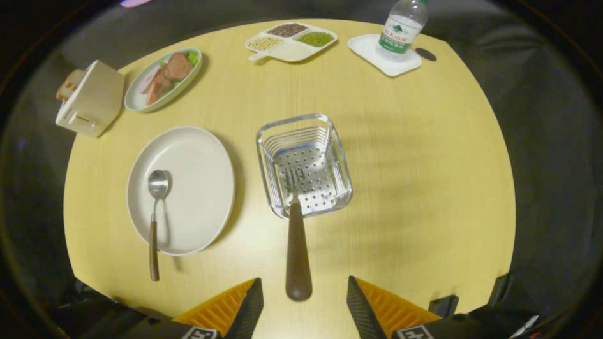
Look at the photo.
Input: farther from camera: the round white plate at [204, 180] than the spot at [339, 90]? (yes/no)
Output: No.
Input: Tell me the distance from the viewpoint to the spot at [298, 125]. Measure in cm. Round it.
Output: Maybe 31 centimetres.
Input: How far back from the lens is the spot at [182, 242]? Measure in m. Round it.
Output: 0.26 metres from the camera.
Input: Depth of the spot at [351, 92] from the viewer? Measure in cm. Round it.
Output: Depth: 33 centimetres.
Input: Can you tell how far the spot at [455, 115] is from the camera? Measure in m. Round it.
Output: About 0.31 metres.
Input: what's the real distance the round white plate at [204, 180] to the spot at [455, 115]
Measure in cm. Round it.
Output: Roughly 46 centimetres in a straight line.
